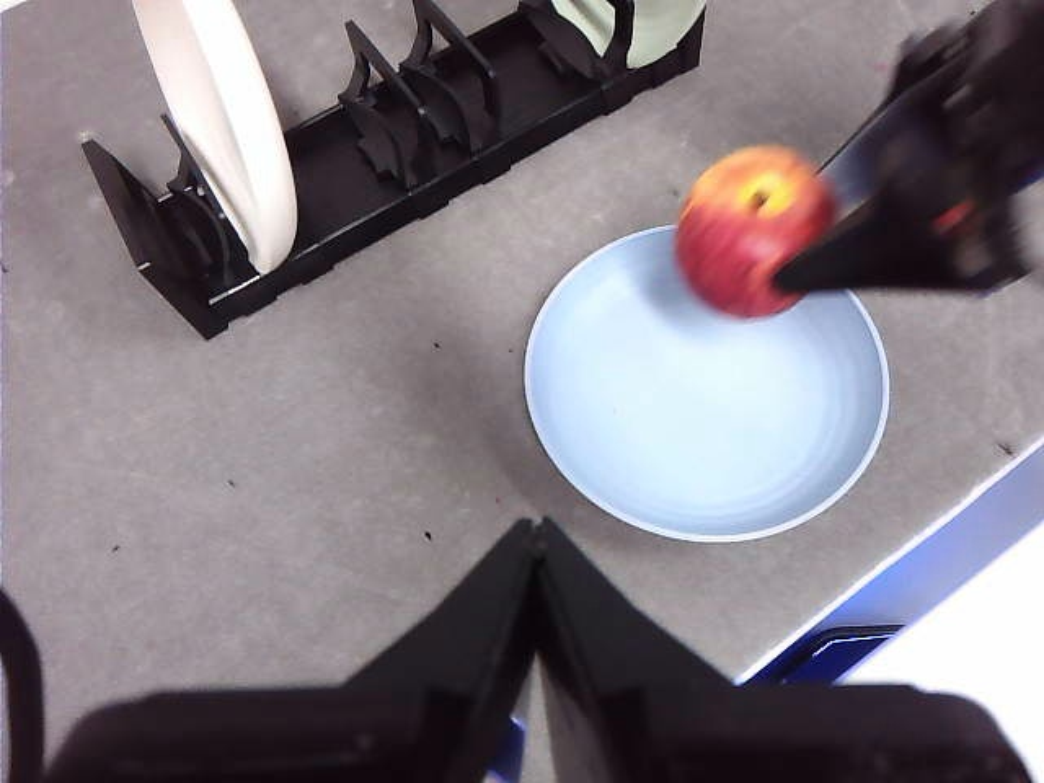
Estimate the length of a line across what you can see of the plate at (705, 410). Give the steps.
Actual span ≈ 20.0 cm
Edges: (531, 330), (871, 458)
Span in the image = √((871 − 531)² + (458 − 330)²) = 363 px
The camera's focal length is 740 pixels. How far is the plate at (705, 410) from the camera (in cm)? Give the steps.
Distance = focal length × actual span ÷ span in the image = 740 × 20.0 ÷ 363 = 40.8 cm
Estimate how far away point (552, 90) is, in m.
0.543
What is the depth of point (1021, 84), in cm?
25.1
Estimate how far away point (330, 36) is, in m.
0.607
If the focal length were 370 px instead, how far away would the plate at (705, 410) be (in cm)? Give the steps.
Distance = focal length × actual span ÷ span in the image = 370 × 20.0 ÷ 363 = 20.4 cm
